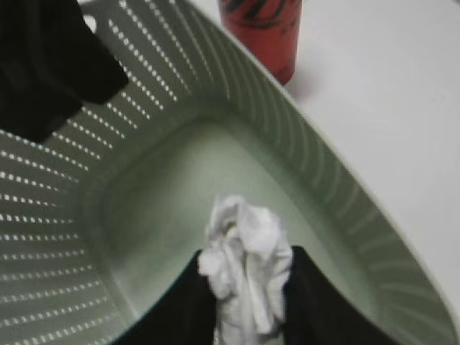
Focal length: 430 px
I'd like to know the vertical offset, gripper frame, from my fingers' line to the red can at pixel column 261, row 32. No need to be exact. Up: 0.05 m.
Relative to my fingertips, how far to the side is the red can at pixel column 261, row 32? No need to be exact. Right: 0.01 m.
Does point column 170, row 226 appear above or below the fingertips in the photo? Above.
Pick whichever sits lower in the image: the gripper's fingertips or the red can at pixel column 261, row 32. The gripper's fingertips.
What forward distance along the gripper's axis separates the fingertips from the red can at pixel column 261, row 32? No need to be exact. 0.21 m.
